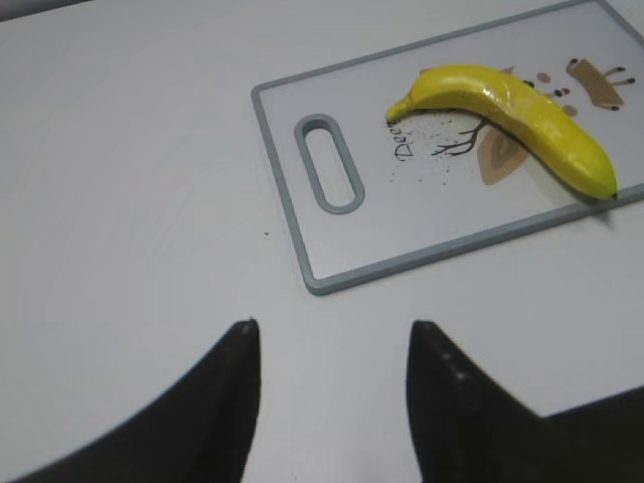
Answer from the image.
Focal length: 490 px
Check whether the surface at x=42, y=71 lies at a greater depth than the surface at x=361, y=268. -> yep
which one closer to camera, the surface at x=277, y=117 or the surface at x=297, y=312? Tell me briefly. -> Looks like the surface at x=297, y=312.
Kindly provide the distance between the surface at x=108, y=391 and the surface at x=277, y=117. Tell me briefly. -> Best guess: 25.9 centimetres.
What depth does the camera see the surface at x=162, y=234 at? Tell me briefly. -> 40.1 centimetres, roughly.
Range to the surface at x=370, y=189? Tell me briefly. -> Roughly 39.4 centimetres from the viewpoint.
